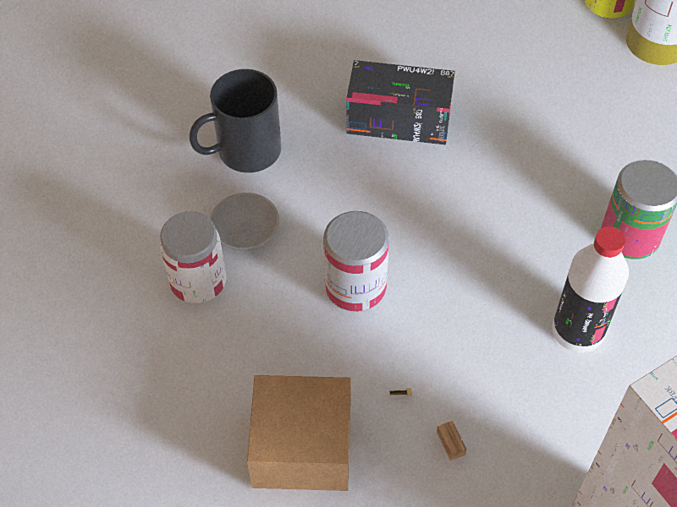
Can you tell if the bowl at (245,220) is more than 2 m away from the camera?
no
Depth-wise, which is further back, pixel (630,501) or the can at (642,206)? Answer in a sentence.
Of pixel (630,501) and the can at (642,206), the one farther from the camera is the can at (642,206).
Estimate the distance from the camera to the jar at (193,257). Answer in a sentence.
Seen from the camera, the jar at (193,257) lies at a depth of 1.2 m.
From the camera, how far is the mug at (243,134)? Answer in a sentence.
Along the camera's viewing axis, the mug at (243,134) is 1.4 m out.
